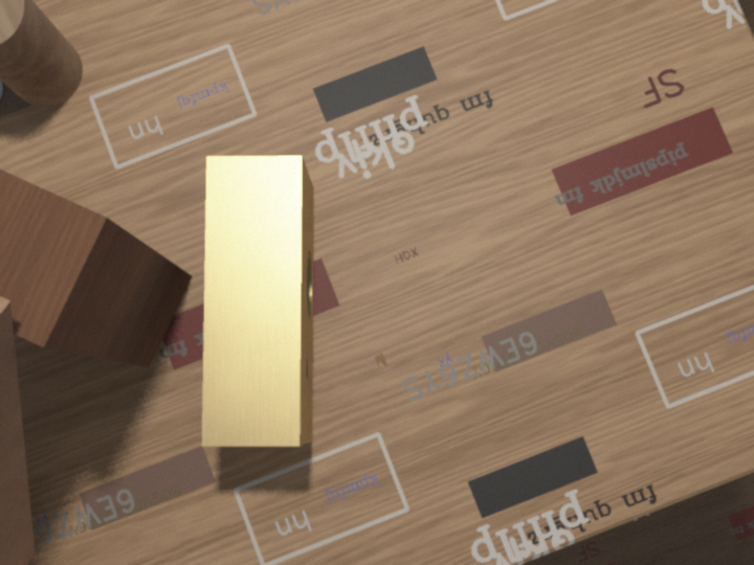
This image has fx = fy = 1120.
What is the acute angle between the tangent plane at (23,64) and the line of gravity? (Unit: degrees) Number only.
0
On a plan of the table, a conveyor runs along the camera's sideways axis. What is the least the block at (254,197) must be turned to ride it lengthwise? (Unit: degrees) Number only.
90
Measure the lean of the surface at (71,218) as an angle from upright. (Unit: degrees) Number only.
90
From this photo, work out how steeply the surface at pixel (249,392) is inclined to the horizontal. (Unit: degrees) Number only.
0
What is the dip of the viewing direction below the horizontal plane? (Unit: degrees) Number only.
83
